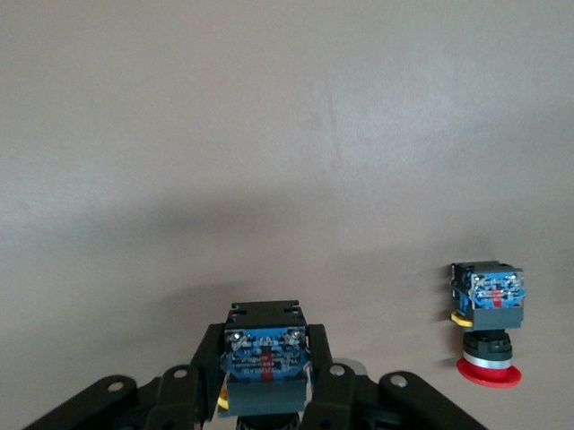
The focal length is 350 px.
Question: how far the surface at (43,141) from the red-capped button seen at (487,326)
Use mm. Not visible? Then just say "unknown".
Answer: 319 millimeters.

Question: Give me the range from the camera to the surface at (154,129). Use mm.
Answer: 233 millimeters.

